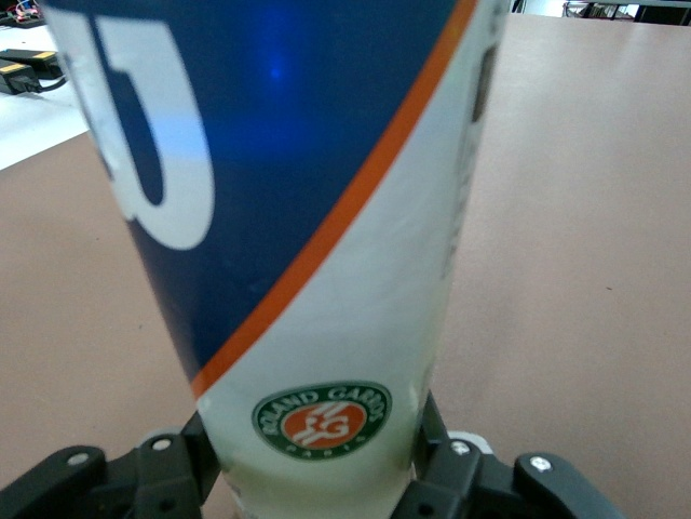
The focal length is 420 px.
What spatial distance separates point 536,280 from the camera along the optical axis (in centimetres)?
30.3

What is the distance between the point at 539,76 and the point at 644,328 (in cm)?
51.4

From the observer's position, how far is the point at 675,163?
433 mm

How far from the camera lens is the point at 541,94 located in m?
0.58

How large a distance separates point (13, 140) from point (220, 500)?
521 millimetres

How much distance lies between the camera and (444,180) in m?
0.06

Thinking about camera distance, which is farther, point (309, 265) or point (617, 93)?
point (617, 93)

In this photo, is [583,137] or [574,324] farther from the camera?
[583,137]

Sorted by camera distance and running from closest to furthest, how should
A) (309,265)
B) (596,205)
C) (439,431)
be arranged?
(309,265) < (439,431) < (596,205)

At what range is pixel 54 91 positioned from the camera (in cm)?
62.6

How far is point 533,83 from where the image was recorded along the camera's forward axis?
2.036 feet

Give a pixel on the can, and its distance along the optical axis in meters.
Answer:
(325, 216), 0.059 meters

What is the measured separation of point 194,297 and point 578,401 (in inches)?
9.19

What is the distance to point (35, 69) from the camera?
660 mm

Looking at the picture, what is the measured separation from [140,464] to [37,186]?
41.3 cm

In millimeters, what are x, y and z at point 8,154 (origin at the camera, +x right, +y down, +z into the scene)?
(-382, -123, 466)

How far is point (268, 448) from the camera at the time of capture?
95 mm

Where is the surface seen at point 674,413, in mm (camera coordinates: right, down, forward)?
(177, 81, 225)
